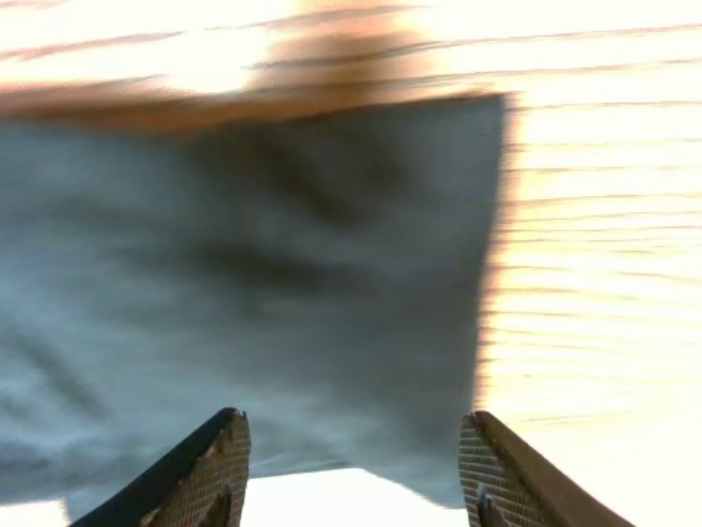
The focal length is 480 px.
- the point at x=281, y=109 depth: 12.6 centimeters
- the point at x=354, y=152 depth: 13.3 centimeters
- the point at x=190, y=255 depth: 15.0 centimeters
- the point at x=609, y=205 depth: 14.3 centimeters
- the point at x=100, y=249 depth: 14.8 centimeters
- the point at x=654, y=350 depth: 17.3 centimeters
